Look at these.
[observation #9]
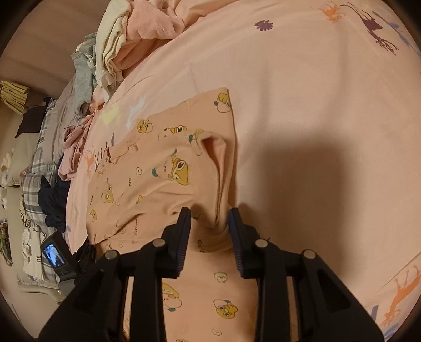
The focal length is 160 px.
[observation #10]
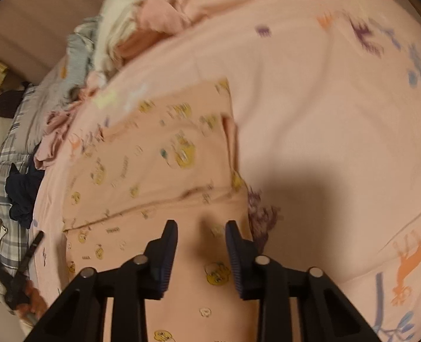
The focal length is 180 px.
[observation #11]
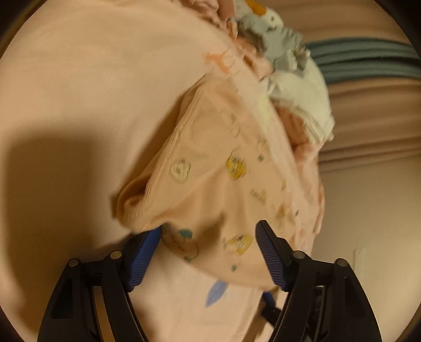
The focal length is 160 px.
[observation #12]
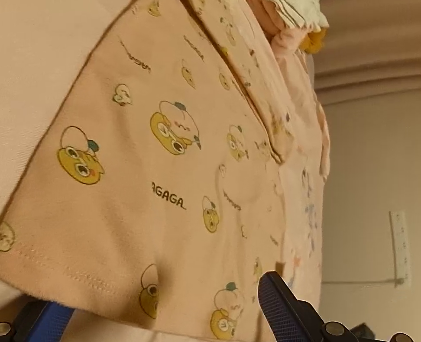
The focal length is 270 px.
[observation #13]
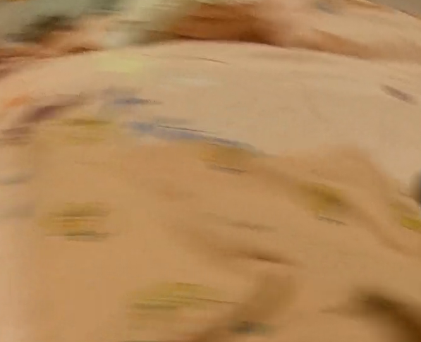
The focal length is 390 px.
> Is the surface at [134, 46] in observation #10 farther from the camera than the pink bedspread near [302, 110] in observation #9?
yes
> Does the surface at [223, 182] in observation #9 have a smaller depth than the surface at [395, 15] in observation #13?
yes
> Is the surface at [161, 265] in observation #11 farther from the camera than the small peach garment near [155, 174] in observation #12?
no
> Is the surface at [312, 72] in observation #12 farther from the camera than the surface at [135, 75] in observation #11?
yes
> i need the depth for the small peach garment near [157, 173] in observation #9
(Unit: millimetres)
roughly 173 mm
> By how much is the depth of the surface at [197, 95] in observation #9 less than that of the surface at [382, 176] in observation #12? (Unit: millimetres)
1190 mm
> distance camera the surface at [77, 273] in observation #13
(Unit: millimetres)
roughly 206 mm
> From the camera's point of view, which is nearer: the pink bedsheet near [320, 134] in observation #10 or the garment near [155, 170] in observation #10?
the pink bedsheet
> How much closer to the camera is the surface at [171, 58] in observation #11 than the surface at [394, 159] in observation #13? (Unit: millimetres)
194 mm
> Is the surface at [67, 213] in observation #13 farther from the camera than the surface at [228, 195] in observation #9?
yes
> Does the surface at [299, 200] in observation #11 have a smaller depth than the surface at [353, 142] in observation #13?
no
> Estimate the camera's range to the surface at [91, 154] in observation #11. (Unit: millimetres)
roughly 75 mm
